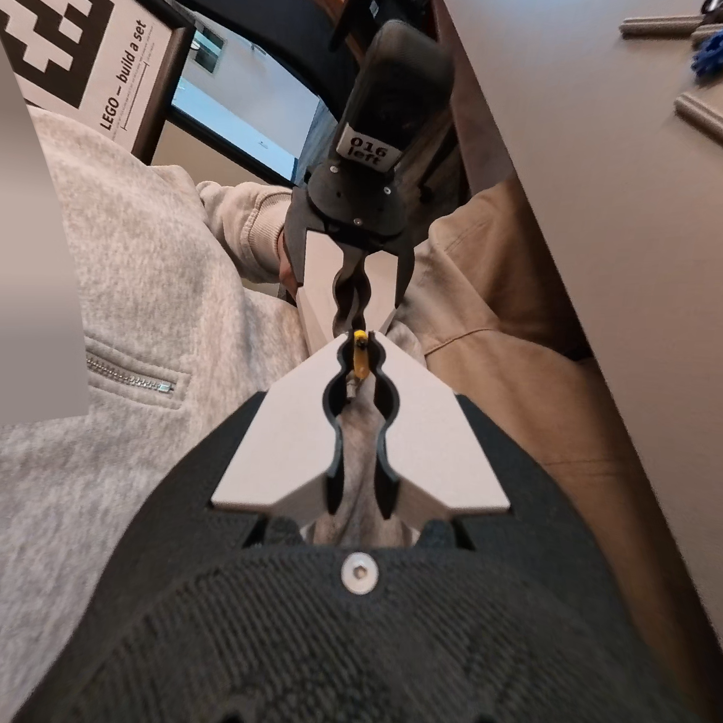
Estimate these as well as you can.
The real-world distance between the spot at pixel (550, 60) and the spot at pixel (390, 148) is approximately 102 millimeters.
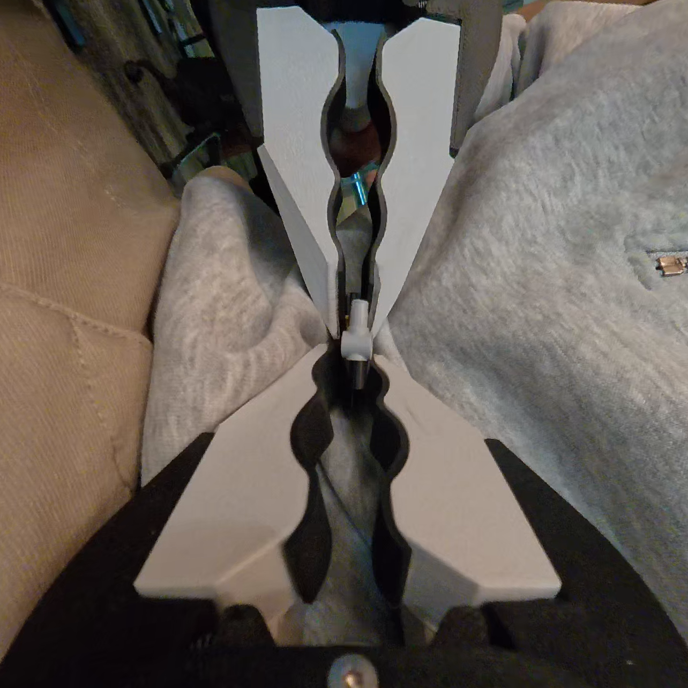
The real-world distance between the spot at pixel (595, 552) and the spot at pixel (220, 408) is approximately 80 millimeters.
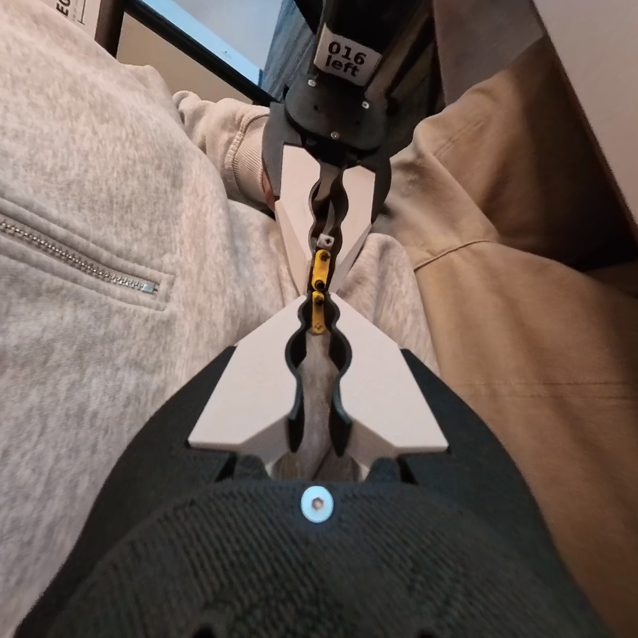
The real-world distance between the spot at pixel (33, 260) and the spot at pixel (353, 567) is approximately 163 millimeters.
